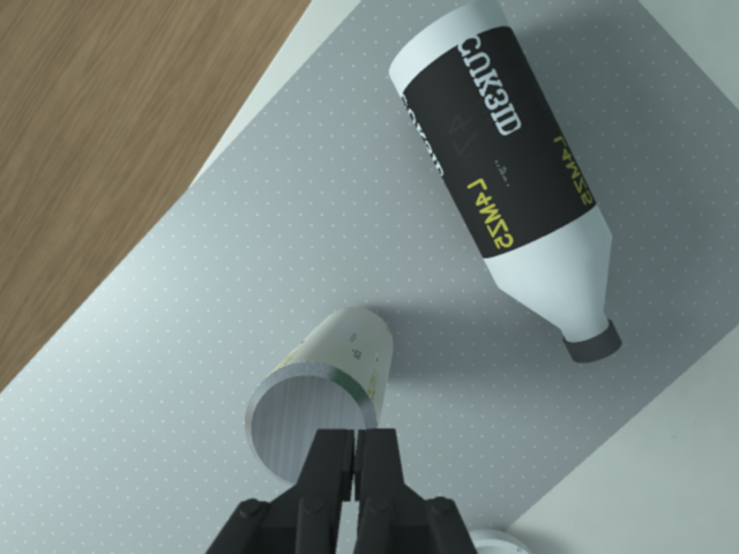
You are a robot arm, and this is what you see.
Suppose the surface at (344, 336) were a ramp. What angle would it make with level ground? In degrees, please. 90
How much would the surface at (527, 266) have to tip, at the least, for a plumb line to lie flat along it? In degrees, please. 56
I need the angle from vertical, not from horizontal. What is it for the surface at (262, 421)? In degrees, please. 90
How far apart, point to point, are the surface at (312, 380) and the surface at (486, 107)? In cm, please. 15.3
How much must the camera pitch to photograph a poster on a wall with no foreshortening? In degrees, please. 81
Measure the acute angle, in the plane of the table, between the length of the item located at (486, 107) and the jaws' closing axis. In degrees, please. 62
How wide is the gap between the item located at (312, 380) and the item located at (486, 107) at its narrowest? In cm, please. 7.4
